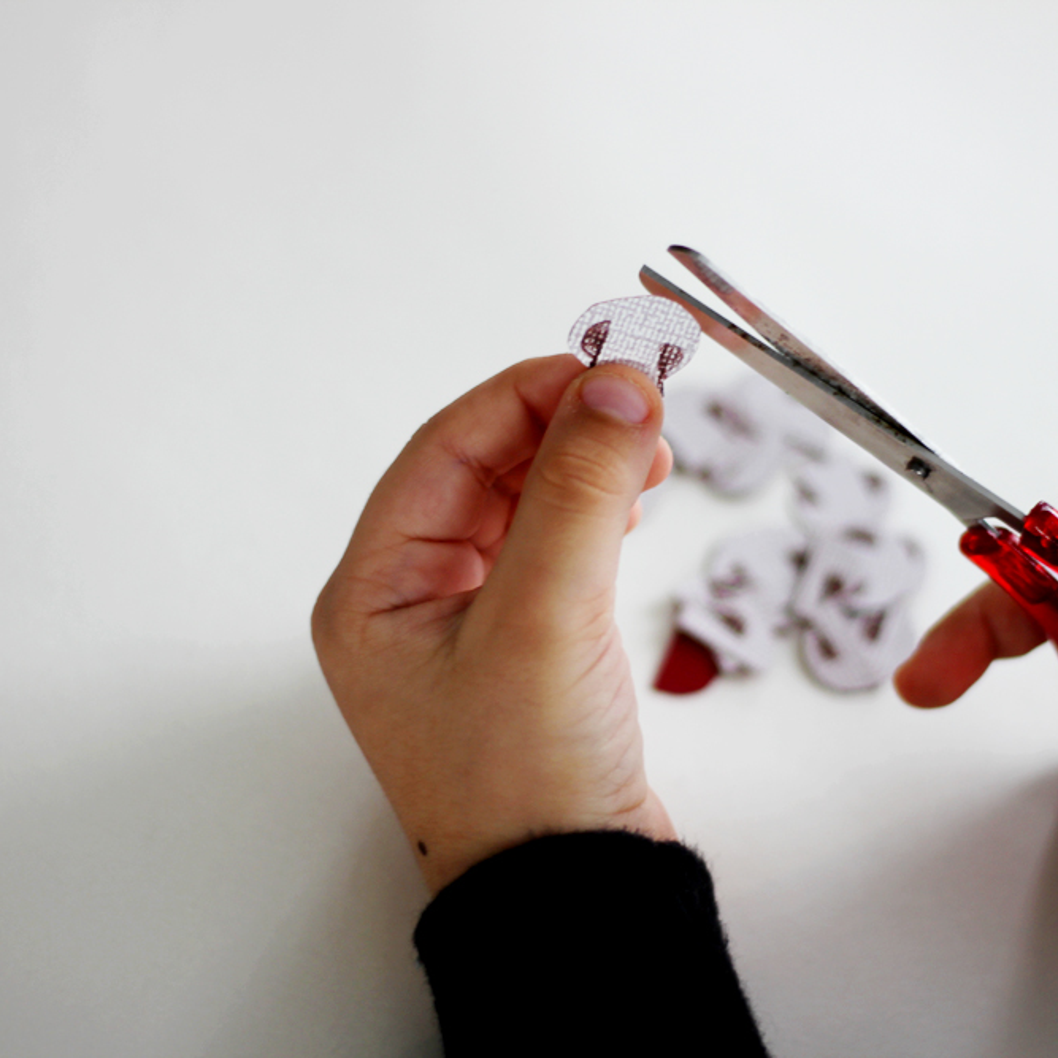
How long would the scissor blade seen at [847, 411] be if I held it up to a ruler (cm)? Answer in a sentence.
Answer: At full length, the scissor blade seen at [847, 411] measures close to 7.9 cm.
